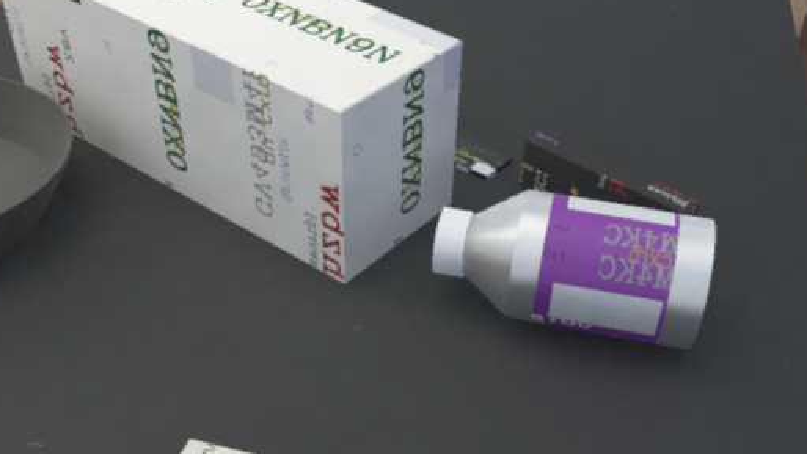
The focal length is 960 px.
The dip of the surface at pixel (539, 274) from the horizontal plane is 66 deg.
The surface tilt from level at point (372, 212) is 90 deg.
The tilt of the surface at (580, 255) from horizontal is 44 deg.
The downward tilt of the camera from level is 37 deg.
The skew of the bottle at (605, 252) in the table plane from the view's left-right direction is 14 deg.
